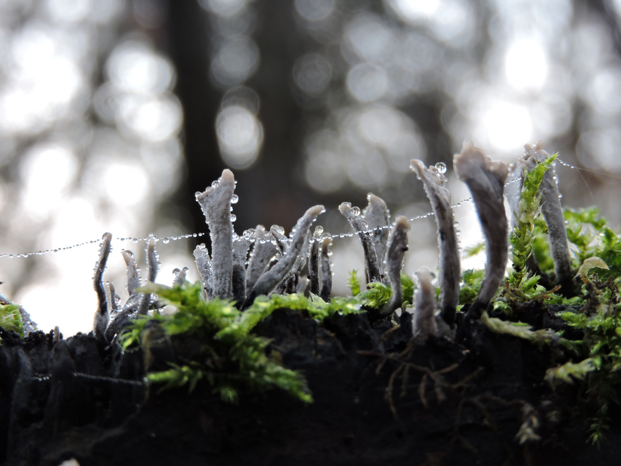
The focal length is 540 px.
Compare the moss sprig at (526, 219) with the gray fungal branch at (487, 214): which one is closer to the camera? Use a full sentence. Answer: In the comparison between the moss sprig at (526, 219) and the gray fungal branch at (487, 214), the closer to the camera is the gray fungal branch.
What distance is there between the gray fungal branch at (487, 214) and the moss sprig at (526, 219)? Use a full sentence. Answer: The Euclidean distance from the gray fungal branch at (487, 214) to the moss sprig at (526, 219) measures 0.9 in.
How long is it, the moss sprig at (526, 219)? Use a full sentence. Answer: The real-world length of the moss sprig at (526, 219) comes to approximately 0.9 in.
